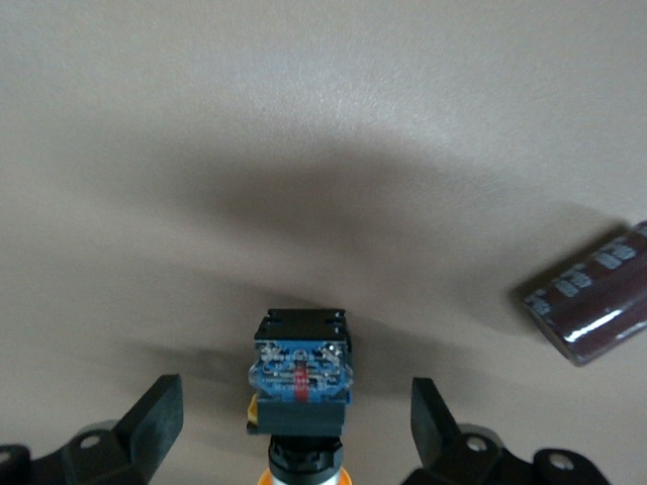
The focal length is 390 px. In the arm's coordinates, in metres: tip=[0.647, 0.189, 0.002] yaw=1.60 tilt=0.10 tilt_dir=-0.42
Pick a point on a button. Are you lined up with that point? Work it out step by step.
Button: at (300, 379)
Where the gripper would land: (300, 386)
Error right in the image ≈ 0.002 m
Error up in the image ≈ 0.017 m
Image right, in the arm's axes = (cos(yaw), sin(yaw)) = (cos(1.60), sin(1.60)) = (-0.029, 1.000)
Image up, in the arm's axes = (-sin(yaw), cos(yaw)) = (-1.000, -0.029)
Move = error right × image right + error up × image up = 0.002 × (-0.029, 1.000) + 0.017 × (-1.000, -0.029) = (-0.017, 0.002) m
Target = tip + move = (0.647, 0.189) + (-0.017, 0.002) = (0.630, 0.191) m
Length of the move = √((-0.017)² + 0.002²) = 0.017 m
Lined up (within 0.02 m)? 0.017 < 0.02, so yes
